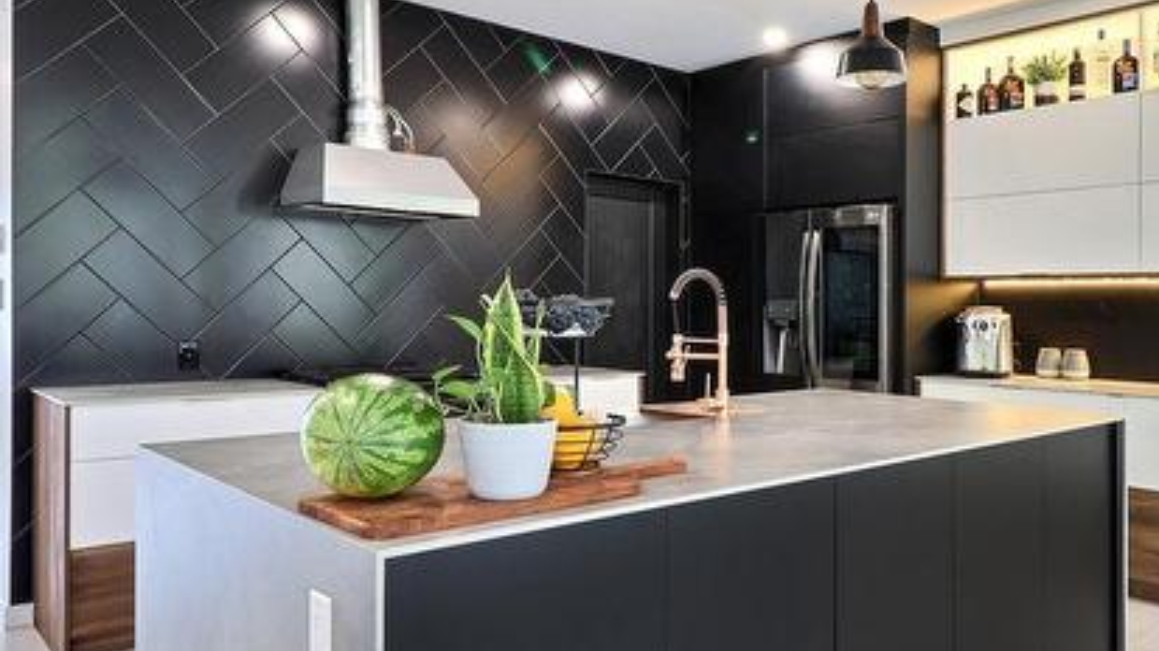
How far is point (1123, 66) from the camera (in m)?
4.113
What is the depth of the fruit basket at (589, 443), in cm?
164.3
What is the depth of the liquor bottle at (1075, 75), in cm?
432.8
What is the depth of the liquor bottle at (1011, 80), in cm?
454.3
